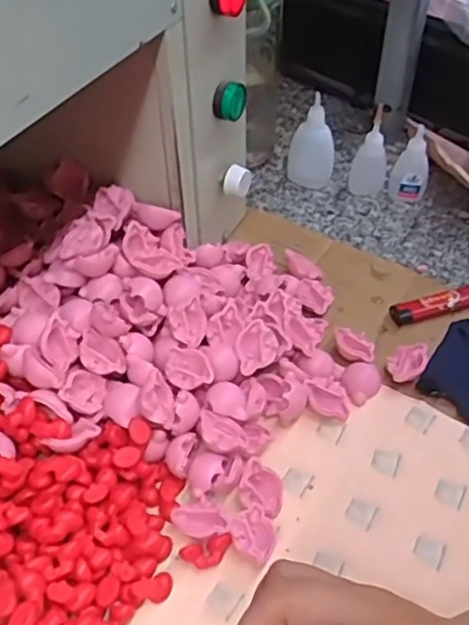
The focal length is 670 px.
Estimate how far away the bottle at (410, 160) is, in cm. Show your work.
Edges: (419, 124), (403, 201)
True span ≈ 7.4 cm
Span in pixels = √((419 - 403)² + (201 - 124)²) = 79 px
Depth = focal length × true span / span in pixels = 670 × 7.4 / 79 = 62.8 cm
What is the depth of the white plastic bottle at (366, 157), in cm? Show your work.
Edges: (382, 103), (361, 195)
True span ≈ 9.1 cm
Span in pixels = √((382 - 361)² + (195 - 103)²) = 94 px
Depth = focal length × true span / span in pixels = 670 × 9.1 / 94 = 64.9 cm
